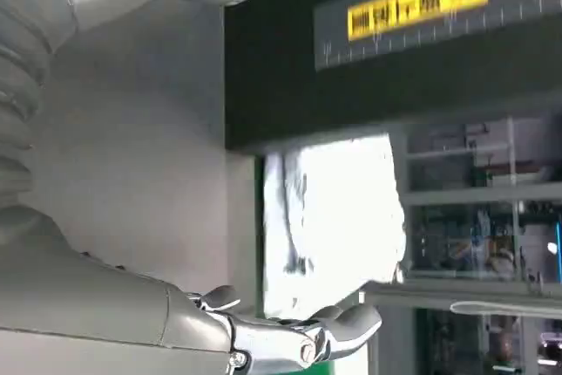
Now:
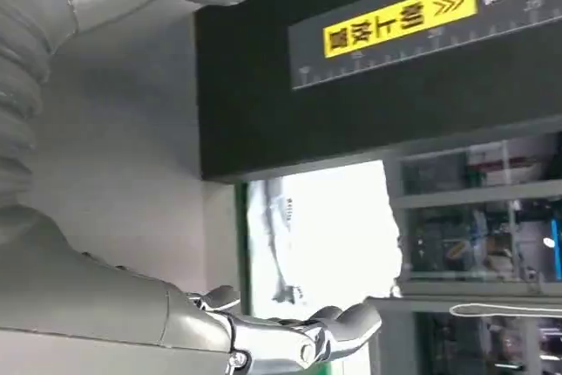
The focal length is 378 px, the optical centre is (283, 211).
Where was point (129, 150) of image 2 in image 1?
[164, 116]
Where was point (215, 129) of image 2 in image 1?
[240, 103]
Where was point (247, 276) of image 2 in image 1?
[261, 246]
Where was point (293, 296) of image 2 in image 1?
[304, 268]
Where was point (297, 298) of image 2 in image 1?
[308, 271]
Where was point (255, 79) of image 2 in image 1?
[281, 57]
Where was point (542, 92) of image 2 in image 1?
[545, 71]
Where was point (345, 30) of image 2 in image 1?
[367, 12]
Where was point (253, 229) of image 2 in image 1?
[268, 204]
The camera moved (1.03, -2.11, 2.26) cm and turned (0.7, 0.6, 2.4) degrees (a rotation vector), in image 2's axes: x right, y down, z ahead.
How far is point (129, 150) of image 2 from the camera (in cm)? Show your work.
In image 1: (164, 116)
Lens distortion: small
Corrected for the turn = (164, 116) rotated by (-0.7, -0.6, -2.4) degrees = (156, 126)
Parallax in x = 156 - 129 = 27 px
Pixels from centre = 156 - 283 = -127 px
Depth = (focal length · move right - pixels from centre · move ahead) / parallax = (378 · 1.03 - (-127) · 2.26) / 27 = (389.34 - (-287.02)) / 27 = 676.36 / 27 = 25.1 cm
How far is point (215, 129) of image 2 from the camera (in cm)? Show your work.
In image 1: (240, 103)
Lens distortion: small
Corrected for the turn = (240, 103) rotated by (-0.7, -0.6, -2.4) degrees = (232, 110)
Parallax in y = 110 - 129 = -19 px
Pixels from centre = 110 - 211 = -101 px
Depth = (focal length · move down - pixels from centre · move ahead) / parallax = (378 · (-2.11) - (-101) · 2.26) / (-19) = (-797.58 - (-228.26)) / (-19) = -569.32 / (-19) = 30.0 cm
